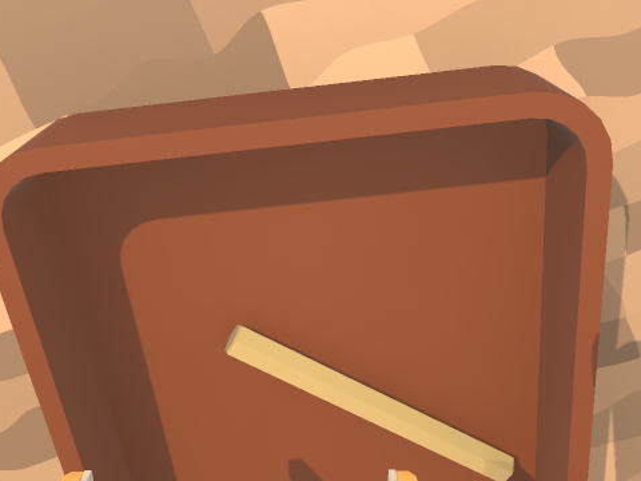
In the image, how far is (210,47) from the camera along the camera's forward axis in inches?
4.38

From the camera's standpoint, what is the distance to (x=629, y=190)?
4.86 inches

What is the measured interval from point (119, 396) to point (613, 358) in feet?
0.34

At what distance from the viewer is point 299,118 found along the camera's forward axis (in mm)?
95

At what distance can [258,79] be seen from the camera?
11.4cm

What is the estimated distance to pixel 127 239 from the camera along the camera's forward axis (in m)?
0.12

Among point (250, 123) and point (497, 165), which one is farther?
point (497, 165)

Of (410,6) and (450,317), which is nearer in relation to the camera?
(410,6)

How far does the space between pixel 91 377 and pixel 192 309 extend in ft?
0.08

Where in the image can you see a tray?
[315, 269]

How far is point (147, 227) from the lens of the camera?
0.12m

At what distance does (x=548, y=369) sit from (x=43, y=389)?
0.305 feet

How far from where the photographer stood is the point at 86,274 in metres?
0.12

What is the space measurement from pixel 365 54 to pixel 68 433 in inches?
3.32

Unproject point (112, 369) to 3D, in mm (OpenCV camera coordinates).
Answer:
(-42, 26, 134)

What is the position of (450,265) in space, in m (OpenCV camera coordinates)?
(0.024, 0.005, 0.126)

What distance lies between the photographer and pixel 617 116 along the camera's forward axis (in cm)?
11.8
